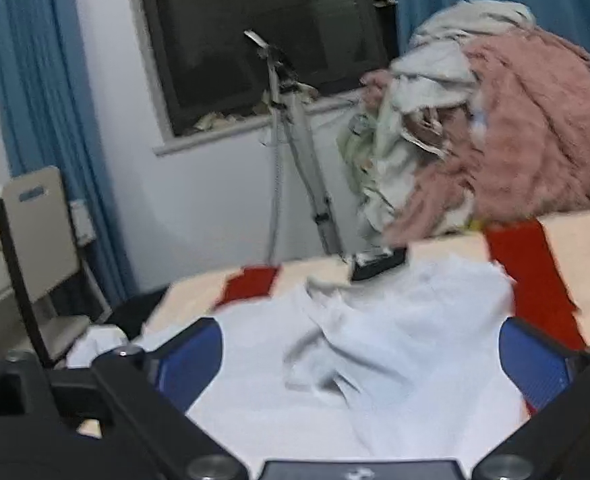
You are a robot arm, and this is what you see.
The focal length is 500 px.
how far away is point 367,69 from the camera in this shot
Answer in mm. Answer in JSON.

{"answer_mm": 1846}

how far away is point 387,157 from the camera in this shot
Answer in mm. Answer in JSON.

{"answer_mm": 1394}

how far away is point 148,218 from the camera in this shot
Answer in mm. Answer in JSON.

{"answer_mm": 2100}

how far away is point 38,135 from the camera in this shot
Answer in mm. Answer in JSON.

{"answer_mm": 1941}

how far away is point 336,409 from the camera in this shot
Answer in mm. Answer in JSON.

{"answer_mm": 469}

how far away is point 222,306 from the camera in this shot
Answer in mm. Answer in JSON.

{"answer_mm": 749}

